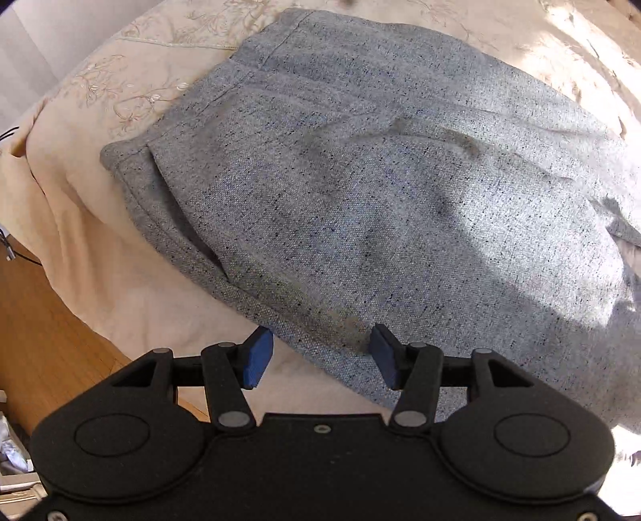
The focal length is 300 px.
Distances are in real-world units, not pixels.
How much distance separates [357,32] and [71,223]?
1.262 feet

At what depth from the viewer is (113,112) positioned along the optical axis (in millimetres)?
268

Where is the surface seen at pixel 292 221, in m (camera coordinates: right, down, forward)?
(-0.019, -0.025, 0.180)

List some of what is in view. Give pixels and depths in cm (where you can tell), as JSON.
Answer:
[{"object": "pants", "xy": [360, 192], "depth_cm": 19.0}, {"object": "wooden floor", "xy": [44, 320]}]

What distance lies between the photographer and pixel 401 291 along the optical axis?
17.7 cm

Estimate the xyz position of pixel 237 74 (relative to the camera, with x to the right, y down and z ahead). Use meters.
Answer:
(-0.090, -0.194, 0.257)

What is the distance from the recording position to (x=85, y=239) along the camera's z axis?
0.227m

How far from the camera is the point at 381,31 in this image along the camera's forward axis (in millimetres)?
281

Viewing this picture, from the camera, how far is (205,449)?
4.9 cm

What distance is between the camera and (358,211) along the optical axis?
18.7 centimetres

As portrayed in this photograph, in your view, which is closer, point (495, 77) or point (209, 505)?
point (209, 505)

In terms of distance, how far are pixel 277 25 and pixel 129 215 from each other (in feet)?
0.961

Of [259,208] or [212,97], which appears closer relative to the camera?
[259,208]

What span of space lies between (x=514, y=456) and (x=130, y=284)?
0.897 ft

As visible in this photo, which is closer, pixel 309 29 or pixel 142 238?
pixel 142 238

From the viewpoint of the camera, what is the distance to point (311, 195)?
0.611ft

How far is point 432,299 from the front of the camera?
17.6cm

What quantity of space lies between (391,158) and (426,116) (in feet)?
0.252
